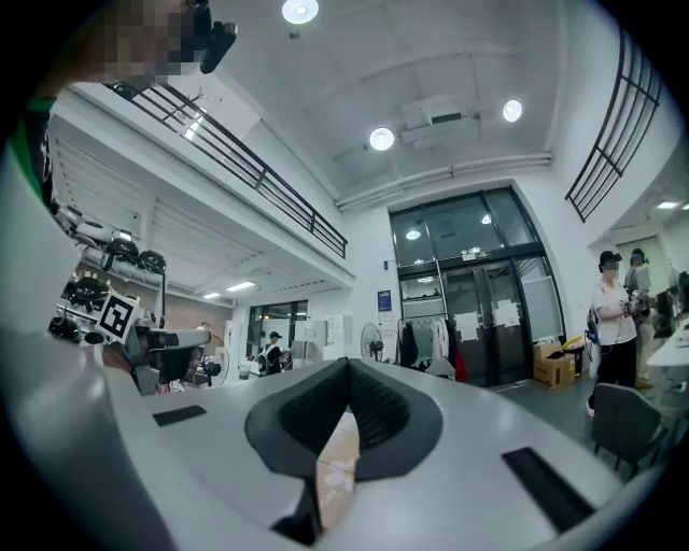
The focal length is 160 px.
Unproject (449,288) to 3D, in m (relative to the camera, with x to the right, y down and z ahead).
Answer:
(2.256, 0.213, 3.280)

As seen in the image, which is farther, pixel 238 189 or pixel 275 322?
pixel 275 322

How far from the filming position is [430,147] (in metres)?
3.562

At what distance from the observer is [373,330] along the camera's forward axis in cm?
304.5

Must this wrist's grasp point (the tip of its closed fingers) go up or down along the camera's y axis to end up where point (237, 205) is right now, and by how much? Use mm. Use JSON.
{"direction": "up", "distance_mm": 948}

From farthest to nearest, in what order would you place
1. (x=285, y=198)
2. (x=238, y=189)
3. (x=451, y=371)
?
(x=285, y=198) → (x=451, y=371) → (x=238, y=189)

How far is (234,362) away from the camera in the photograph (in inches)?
197.38

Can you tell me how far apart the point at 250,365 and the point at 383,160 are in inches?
315.47

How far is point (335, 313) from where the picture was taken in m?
4.022

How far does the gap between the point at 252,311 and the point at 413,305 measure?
6.034 meters

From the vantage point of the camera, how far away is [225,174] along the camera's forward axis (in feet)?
4.631

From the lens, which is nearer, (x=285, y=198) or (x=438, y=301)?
(x=285, y=198)

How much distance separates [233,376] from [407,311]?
5.694 m

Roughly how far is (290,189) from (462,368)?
4530 millimetres

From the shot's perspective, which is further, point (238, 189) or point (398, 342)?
point (398, 342)

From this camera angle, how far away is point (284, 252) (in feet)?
7.691

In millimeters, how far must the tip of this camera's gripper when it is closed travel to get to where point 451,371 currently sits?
2970

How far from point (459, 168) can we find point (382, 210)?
7.637ft

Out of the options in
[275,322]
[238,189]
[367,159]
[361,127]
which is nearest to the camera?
[238,189]

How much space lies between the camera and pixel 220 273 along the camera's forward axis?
3.671 m

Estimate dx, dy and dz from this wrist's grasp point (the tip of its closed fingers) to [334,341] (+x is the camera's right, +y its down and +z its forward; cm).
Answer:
(-29.1, 131.7, 333.3)

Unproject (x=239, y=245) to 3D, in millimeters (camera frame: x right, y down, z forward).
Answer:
(-1961, -607, 2607)

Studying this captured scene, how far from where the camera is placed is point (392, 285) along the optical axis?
3586mm

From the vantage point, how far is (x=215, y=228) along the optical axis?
209.5 cm

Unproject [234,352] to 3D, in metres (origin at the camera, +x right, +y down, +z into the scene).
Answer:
(-4.294, 2.765, 5.129)

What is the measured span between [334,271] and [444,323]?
233.8 cm

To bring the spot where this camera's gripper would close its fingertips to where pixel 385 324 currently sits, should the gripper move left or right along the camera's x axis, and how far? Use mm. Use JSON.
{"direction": "right", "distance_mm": 824}
